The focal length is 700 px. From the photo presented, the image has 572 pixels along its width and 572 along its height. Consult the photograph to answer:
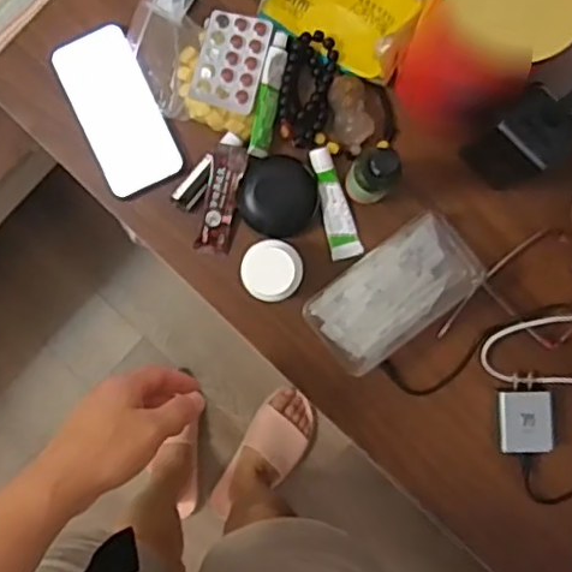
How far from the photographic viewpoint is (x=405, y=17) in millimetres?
587

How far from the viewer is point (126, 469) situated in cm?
43.0

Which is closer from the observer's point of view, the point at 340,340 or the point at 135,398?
the point at 135,398

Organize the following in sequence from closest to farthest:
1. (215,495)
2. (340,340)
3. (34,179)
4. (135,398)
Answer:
(135,398) → (340,340) → (34,179) → (215,495)

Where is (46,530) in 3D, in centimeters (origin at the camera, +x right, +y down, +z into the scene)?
(-13.2, 13.5, 39.1)

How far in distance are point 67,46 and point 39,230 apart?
2.334 ft

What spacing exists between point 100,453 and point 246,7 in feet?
1.409

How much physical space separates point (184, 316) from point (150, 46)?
64.1cm

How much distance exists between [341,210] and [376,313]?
0.338 ft

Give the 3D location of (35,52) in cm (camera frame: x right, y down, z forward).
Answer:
(-23.7, -22.1, 65.0)

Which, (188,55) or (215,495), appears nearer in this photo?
(188,55)

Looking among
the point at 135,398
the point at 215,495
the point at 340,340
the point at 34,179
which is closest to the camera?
the point at 135,398

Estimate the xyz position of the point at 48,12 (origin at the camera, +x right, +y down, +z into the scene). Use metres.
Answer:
(-0.225, -0.259, 0.651)

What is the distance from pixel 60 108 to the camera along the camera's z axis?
65.5 centimetres

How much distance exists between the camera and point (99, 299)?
4.023 ft

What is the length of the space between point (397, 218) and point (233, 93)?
0.183 metres

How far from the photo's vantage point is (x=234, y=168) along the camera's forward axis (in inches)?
24.47

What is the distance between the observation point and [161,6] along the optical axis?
621mm

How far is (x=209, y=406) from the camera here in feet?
3.916

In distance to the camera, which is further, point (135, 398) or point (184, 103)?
point (184, 103)

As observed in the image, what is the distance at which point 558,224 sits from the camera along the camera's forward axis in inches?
25.26

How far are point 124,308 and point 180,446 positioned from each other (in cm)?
25.6

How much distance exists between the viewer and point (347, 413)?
0.646 meters
